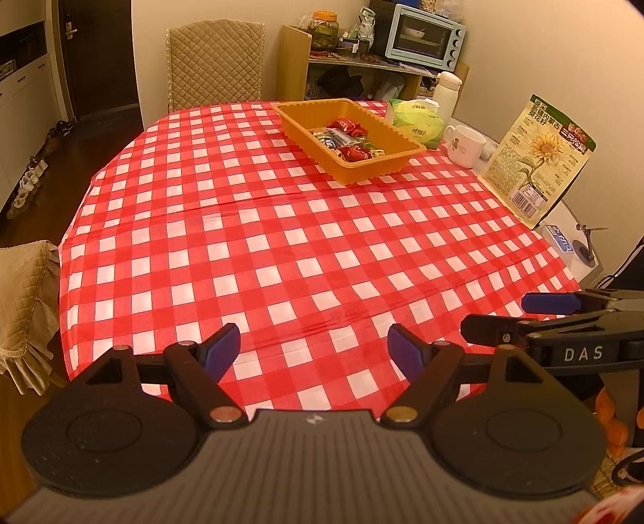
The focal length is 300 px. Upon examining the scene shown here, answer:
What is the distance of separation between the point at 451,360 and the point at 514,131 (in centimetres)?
69.1

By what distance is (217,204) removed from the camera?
1.456ft

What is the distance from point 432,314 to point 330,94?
1.400 m

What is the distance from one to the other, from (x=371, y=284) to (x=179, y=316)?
0.244 metres

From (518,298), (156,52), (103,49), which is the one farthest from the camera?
(103,49)

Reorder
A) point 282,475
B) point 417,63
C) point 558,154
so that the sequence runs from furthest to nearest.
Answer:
point 417,63 > point 558,154 > point 282,475

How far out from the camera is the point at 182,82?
105.0cm

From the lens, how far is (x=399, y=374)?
0.310 m

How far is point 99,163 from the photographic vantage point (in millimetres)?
1744

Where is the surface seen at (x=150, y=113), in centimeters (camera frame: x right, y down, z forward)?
(-86.9, -74.7, 129.1)

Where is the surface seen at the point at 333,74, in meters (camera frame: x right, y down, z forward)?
(0.097, -0.963, 1.395)

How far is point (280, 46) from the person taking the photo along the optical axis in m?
1.235

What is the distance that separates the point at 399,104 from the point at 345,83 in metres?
0.913

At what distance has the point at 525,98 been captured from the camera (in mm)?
976

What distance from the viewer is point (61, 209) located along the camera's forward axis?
1.400 m

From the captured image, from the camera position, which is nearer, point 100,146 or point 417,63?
point 417,63

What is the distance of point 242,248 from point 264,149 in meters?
0.269

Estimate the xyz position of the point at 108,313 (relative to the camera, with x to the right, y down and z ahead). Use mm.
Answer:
(-256, 73, 304)

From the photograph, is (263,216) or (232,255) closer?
(232,255)

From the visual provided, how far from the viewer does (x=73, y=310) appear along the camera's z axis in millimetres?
294

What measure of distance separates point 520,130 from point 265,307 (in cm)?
65.4

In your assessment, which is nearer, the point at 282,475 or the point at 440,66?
the point at 282,475

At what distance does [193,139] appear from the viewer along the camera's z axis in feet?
1.913
